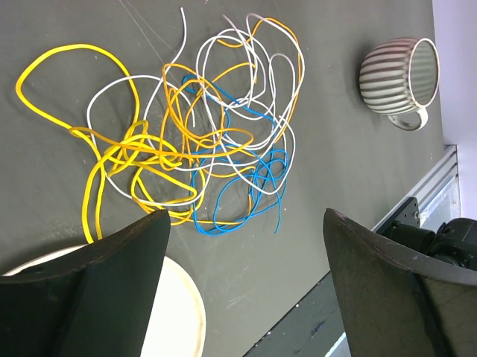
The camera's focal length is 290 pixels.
Tell me the sideways offset of the striped mug relative to the end effector. Report lengths in centimeters.
=> 19.1 right
How much further along its pointing direction must the tool tip go to reach the level of the striped mug? Report lengths in centimeters.
=> 25.1
